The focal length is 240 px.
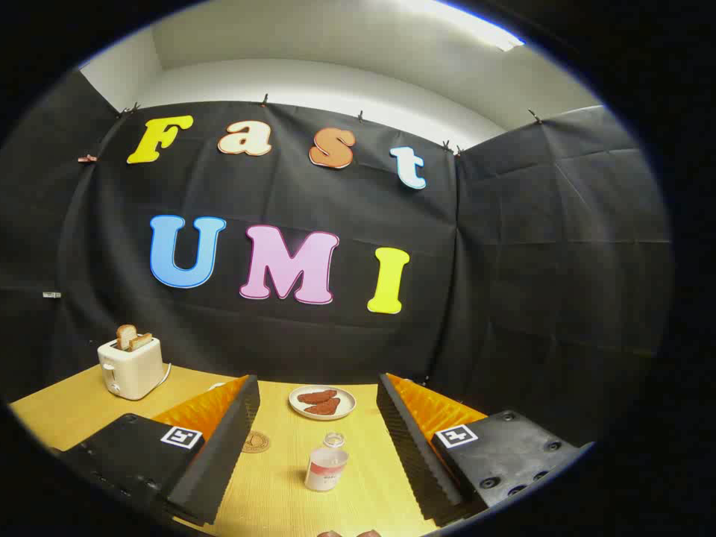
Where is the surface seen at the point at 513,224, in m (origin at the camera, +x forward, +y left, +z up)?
(0.910, -0.698, 0.228)

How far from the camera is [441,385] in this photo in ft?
3.26

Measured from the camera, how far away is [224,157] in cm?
81.5

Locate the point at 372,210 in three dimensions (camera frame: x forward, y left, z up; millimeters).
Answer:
(1011, -66, 280)

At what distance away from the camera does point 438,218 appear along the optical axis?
113.4 cm

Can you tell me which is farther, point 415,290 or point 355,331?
point 415,290

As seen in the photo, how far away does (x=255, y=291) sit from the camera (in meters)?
0.82

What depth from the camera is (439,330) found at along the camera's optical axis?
107.7 centimetres

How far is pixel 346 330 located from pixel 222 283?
51.5 cm

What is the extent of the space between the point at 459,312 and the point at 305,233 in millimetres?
789

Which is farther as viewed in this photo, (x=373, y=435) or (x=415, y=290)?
(x=415, y=290)

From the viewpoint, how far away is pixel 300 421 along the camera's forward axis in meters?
0.49

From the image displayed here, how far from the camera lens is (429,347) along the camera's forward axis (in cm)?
105.3

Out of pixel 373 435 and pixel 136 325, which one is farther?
pixel 136 325

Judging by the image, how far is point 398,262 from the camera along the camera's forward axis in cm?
102.6

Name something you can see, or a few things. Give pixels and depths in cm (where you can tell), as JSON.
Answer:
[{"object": "bottle", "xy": [327, 464]}, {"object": "bench", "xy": [63, 418]}, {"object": "cream toaster", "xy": [130, 367], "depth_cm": 35.4}, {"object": "pale round plate", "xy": [347, 409], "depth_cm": 59.3}, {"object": "small round brownish coaster", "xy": [256, 442], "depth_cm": 35.6}]

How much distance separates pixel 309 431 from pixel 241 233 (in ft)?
2.56

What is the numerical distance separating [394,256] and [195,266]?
797 mm
